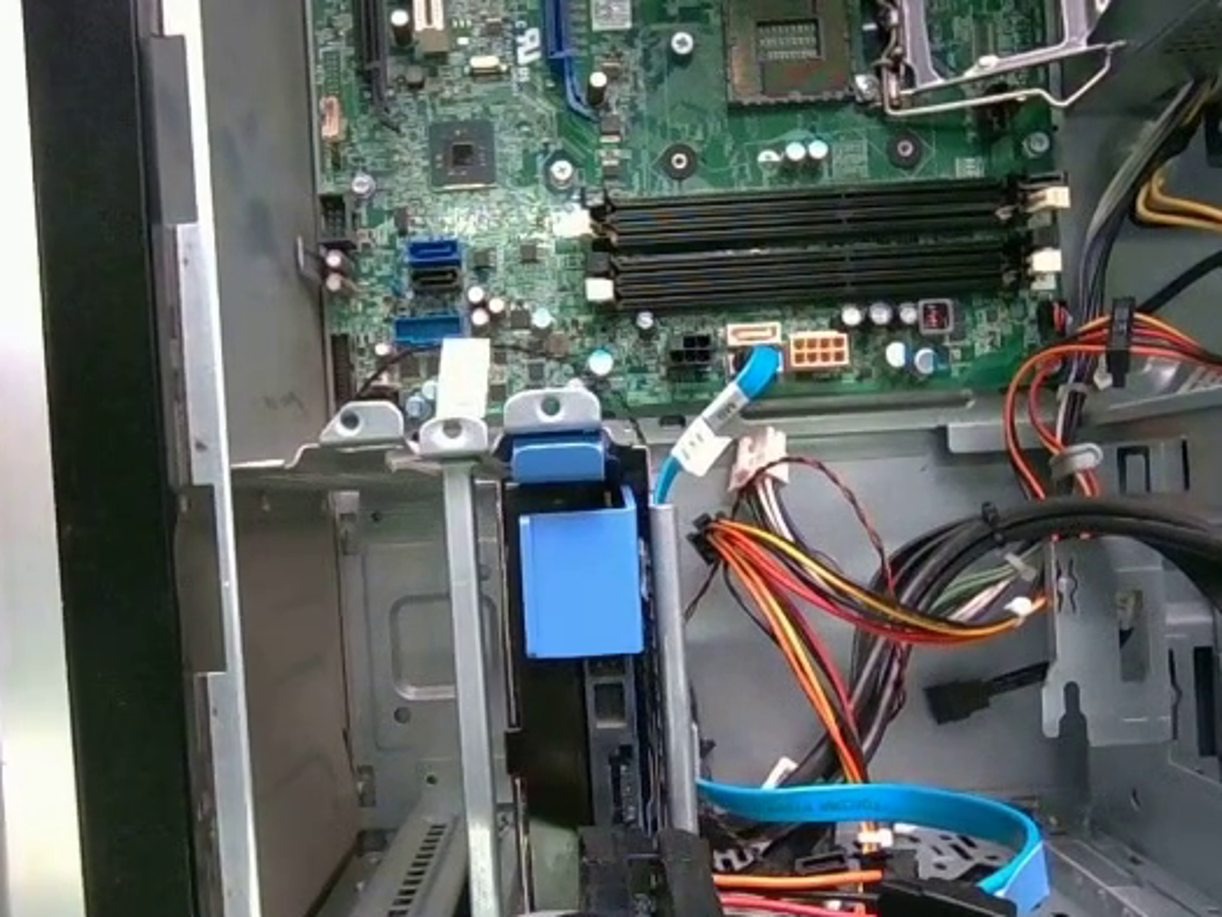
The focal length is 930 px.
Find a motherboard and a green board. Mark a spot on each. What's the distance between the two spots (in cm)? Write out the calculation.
Motherboard: at (621, 164), depth: about 30.5 cm
Green board: at (518, 225), depth: about 30.5 cm
Offset across the image: about 4.0 cm
Depth offset = 30.5 - 30.5 = 0.0 cm
Straight-line distance = sqrt(offset across the image^2 + depth offset^2) = sqrt(4.0^2 + 0.0^2) = 4.0 cm
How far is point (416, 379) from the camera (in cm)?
30.4
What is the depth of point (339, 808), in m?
0.288
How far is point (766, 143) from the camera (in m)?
0.304
